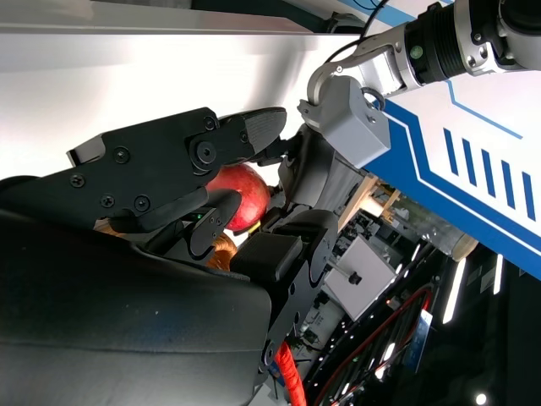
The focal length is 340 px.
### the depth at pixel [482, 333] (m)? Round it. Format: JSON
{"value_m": 3.93}

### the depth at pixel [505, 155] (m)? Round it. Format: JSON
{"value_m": 1.04}

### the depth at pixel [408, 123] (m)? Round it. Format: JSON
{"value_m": 1.14}

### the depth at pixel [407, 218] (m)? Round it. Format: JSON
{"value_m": 1.74}

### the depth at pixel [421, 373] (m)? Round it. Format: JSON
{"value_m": 4.30}

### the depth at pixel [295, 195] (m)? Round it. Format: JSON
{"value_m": 0.34}

